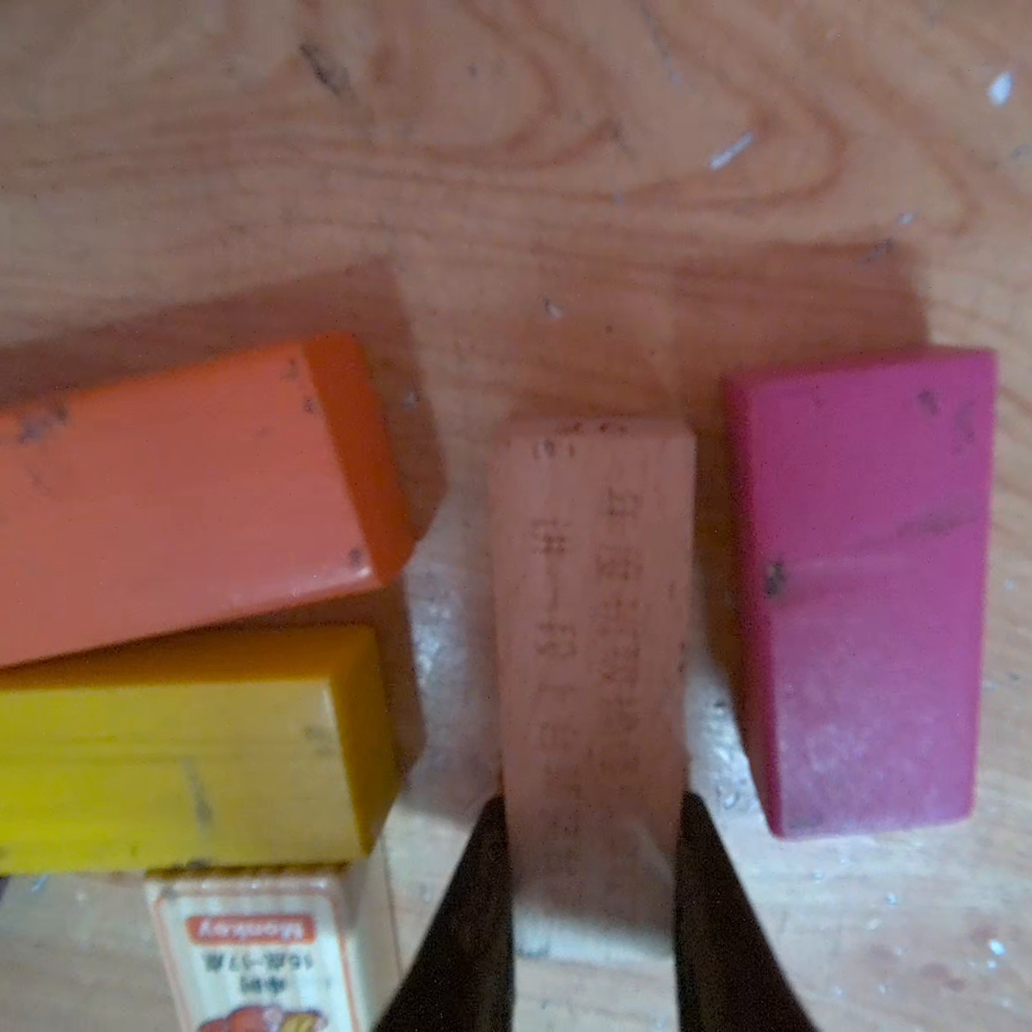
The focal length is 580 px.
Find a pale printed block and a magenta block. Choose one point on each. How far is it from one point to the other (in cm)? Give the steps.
Pale printed block: at (590, 617), depth ≈ 7.5 cm
Magenta block: at (865, 591), depth ≈ 7.2 cm
Difference in the image plane ≈ 3.5 cm
Depth difference = 7.5 − 7.2 = 0.3 cm
Distance = √(difference in the image plane² + depth difference²) = √(3.5² + 0.3²) = 3.5 cm
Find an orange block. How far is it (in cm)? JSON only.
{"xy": [121, 500], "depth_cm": 6.9}
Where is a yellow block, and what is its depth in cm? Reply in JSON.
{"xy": [147, 750], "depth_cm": 7.8}
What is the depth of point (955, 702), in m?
0.076
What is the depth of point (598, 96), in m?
0.070
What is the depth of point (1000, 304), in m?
0.076
